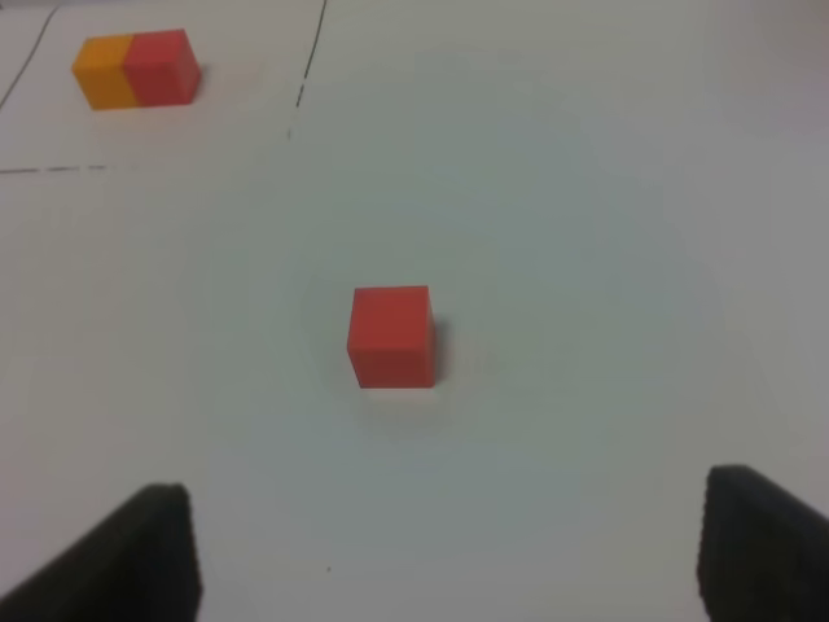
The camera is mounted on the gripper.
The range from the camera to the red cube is 39.5cm.
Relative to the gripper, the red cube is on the left.
